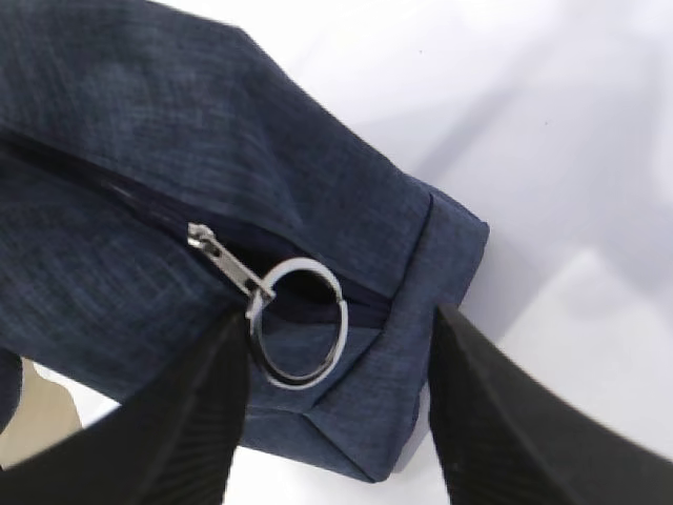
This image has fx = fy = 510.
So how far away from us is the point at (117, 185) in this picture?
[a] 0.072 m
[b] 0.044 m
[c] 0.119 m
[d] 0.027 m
c
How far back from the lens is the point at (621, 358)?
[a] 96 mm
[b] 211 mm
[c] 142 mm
b
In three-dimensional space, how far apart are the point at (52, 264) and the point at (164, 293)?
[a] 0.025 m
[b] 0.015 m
a
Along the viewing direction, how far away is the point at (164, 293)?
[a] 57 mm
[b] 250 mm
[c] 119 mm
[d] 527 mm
c
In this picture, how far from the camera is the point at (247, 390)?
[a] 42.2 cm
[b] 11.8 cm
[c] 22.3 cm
b
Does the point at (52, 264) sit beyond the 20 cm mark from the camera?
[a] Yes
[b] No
b
